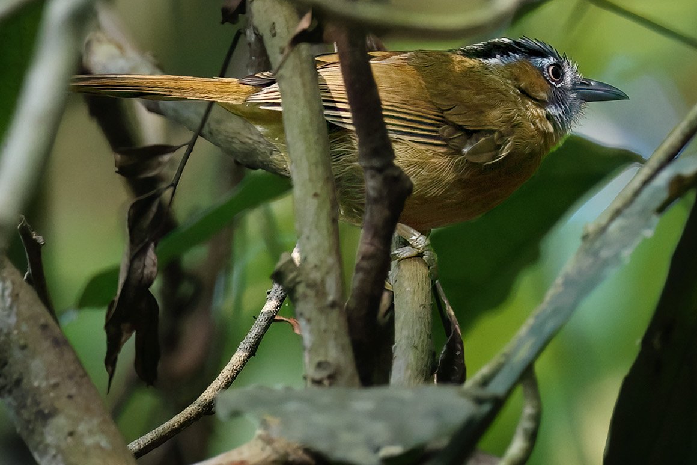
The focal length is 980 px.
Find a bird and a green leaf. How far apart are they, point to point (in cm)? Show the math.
Bird: at (423, 114), depth ≈ 29.5 cm
Green leaf: at (193, 230), depth ≈ 26.9 cm
Difference in the image plane ≈ 7.1 cm
Depth difference = 29.5 − 26.9 = 2.6 cm
Straight-line distance = √(difference in the image plane² + depth difference²) = √(7.1² + 2.6²) = 7.6 cm
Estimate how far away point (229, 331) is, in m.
0.341
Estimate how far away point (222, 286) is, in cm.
34.6
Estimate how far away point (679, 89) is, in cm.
36.8
